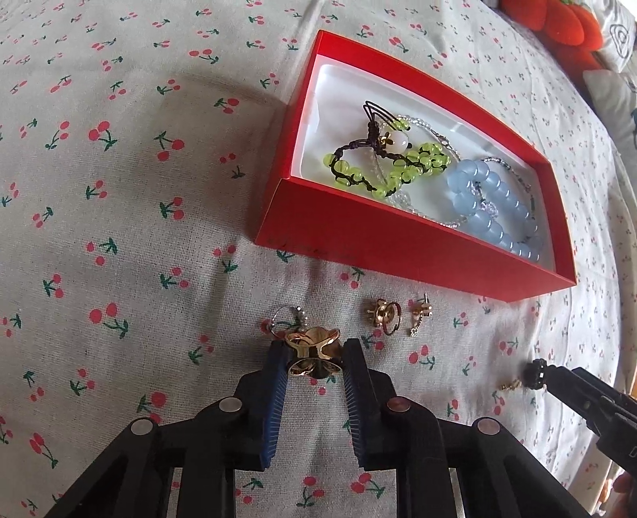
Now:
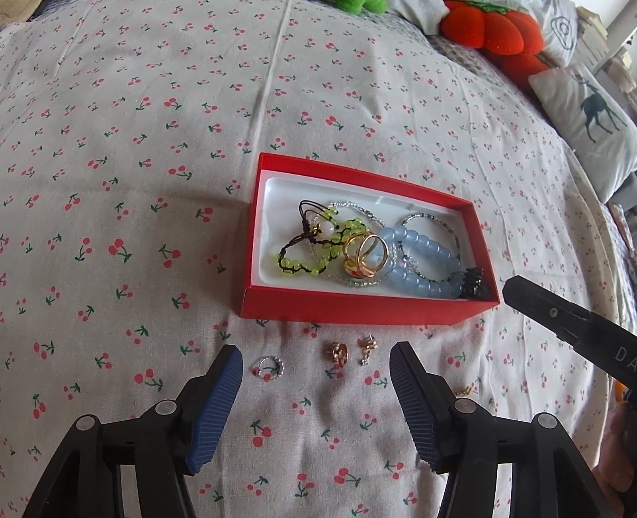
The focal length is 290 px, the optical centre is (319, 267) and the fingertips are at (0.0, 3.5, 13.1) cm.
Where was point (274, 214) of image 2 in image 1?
[326, 109]
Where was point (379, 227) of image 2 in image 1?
[454, 159]
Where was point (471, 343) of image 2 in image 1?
[525, 329]
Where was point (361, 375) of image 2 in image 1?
[406, 349]
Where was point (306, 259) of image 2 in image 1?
[367, 174]
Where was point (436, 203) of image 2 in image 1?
[514, 151]
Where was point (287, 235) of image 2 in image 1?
[343, 138]
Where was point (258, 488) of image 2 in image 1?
[248, 494]
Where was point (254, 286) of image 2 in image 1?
[296, 178]
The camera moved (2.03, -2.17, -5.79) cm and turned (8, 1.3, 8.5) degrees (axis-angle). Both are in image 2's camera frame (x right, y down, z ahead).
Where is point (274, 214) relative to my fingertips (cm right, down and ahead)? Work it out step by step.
Same point in image 1: (326, 109)
Lens distortion: too large to triangulate
Depth by eye ≈ 18.1 cm
Right of the camera = (x - centre x) × depth / focal length = (274 - 319) × 18.1 / 290 = -2.8 cm
Down from the camera = (y - centre y) × depth / focal length = (214 - 267) × 18.1 / 290 = -3.3 cm
From the fingertips = (right, down, depth) - fingertips = (-2.8, -3.3, 18.1) - (0.0, 3.5, 13.1) = (-2.8, -6.8, 5.0) cm
Between the fingers? no
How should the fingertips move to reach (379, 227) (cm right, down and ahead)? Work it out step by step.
Same point in image 1: (454, 159)
Lens distortion: too large to triangulate
Depth by eye ≈ 20.7 cm
Right of the camera = (x - centre x) × depth / focal length = (379 - 319) × 20.7 / 290 = 4.3 cm
Down from the camera = (y - centre y) × depth / focal length = (227 - 267) × 20.7 / 290 = -2.9 cm
From the fingertips = (right, down, depth) - fingertips = (4.3, -2.9, 20.7) - (0.0, 3.5, 13.1) = (4.3, -6.4, 7.6) cm
Between the fingers? no
